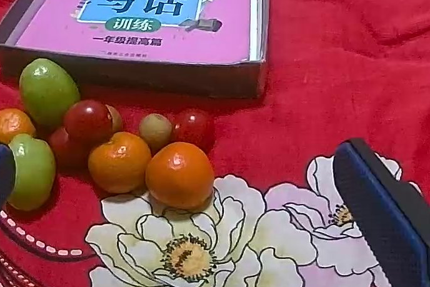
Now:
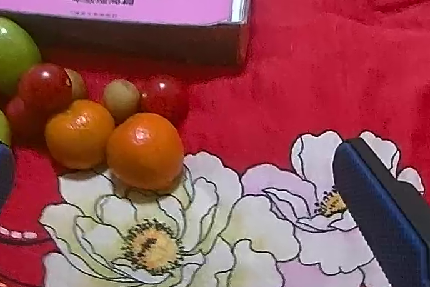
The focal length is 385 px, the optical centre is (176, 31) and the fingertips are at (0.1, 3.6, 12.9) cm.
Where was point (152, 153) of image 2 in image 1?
[186, 177]
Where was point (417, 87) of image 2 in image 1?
[419, 111]
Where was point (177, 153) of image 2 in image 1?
[208, 176]
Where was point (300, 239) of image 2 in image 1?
[317, 245]
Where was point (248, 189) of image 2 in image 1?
[270, 205]
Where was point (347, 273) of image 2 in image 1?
[358, 274]
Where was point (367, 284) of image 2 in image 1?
[376, 284]
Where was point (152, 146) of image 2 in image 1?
[186, 170]
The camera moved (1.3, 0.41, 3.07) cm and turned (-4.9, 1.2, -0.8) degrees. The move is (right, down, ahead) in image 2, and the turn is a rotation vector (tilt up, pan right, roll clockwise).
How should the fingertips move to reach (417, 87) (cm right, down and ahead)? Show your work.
Same point in image 1: (419, 111)
Lens distortion: too large to triangulate
Depth ~ 21.3 cm
Right of the camera ~ 15.7 cm
Down from the camera ~ 3.6 cm
Offset = (right, down, depth) - fingertips = (15.7, 3.6, 21.3) - (0.1, 3.6, 12.9) = (15.6, 0.0, 8.4) cm
Between the fingers? no
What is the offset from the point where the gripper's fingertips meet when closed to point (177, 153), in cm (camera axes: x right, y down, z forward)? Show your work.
Same point in image 1: (208, 176)
Lens distortion: too large to triangulate
Depth ~ 19.1 cm
Right of the camera ~ 0.0 cm
Down from the camera ~ 6.3 cm
Offset = (right, down, depth) - fingertips = (0.0, 6.3, 19.1) - (0.1, 3.6, 12.9) = (-0.1, 2.7, 6.2) cm
Between the fingers? no
